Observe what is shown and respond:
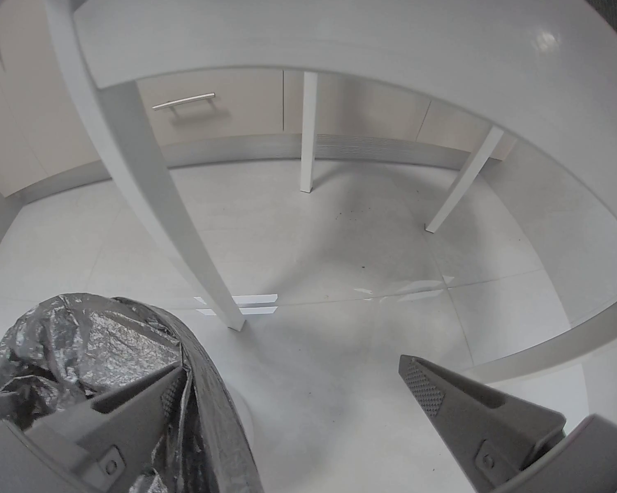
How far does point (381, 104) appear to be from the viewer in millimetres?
450

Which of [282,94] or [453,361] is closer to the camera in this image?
[453,361]

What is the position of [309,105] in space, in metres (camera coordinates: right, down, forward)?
(0.005, -0.262, 0.357)

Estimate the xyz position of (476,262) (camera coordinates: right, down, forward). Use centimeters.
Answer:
(41.8, 3.6, 45.1)

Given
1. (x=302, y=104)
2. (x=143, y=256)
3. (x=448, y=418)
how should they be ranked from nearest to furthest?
(x=448, y=418)
(x=143, y=256)
(x=302, y=104)

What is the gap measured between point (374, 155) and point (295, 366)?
62.4cm

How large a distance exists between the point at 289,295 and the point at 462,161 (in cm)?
78.0

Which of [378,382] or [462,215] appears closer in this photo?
[378,382]

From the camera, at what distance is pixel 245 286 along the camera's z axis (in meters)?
0.376

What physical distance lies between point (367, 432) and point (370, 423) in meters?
0.015

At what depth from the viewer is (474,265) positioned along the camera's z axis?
0.445 m

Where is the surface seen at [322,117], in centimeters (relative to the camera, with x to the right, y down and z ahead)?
(3.7, -31.2, 47.3)

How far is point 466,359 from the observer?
1.050ft

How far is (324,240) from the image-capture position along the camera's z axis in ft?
1.477

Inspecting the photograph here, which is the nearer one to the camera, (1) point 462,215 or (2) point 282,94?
(2) point 282,94

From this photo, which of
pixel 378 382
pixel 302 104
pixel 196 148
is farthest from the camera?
pixel 196 148

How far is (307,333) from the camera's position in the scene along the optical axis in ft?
1.102

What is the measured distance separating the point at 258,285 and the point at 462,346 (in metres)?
0.411

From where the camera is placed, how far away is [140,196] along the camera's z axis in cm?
9.9

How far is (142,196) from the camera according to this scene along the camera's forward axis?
0.324 ft

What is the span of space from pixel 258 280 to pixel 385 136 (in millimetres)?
487

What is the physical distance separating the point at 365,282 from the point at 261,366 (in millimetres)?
238

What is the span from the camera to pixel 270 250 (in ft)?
1.397
